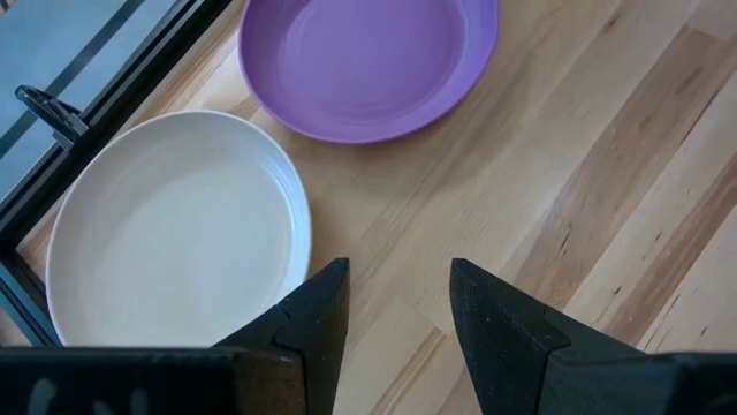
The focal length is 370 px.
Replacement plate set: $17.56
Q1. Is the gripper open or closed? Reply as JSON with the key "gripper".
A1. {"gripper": "open"}

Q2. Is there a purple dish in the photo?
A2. Yes, there is a purple dish at the top of the photo.

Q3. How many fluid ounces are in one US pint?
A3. There are 16 US fluid ounces in one US pint.

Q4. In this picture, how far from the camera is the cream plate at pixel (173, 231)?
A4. 28.9 cm

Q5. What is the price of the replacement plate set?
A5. The replacement plate set costs $17.56.

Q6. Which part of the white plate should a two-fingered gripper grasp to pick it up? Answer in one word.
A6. Rim

